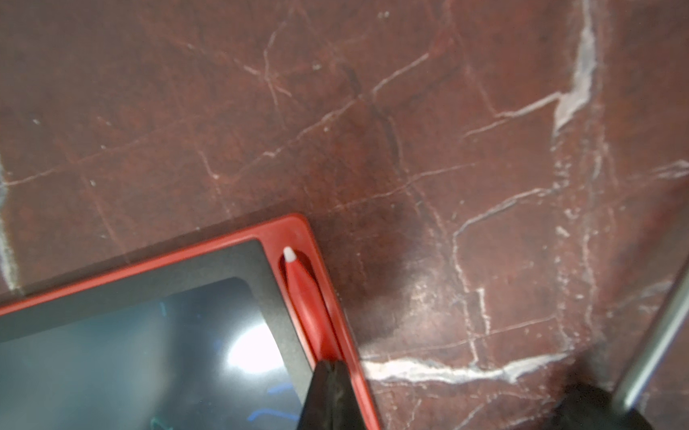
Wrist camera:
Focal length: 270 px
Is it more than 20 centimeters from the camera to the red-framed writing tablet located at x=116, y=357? No.
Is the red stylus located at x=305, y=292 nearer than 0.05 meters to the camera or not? No.
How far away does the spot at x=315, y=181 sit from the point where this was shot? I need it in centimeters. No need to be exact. Roughly 8 centimeters.
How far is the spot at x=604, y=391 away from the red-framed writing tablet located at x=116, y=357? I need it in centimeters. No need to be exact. Roughly 18 centimeters.
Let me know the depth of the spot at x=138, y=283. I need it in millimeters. Roughly 87 millimeters.
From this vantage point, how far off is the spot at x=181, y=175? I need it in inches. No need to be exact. Roughly 3 inches.
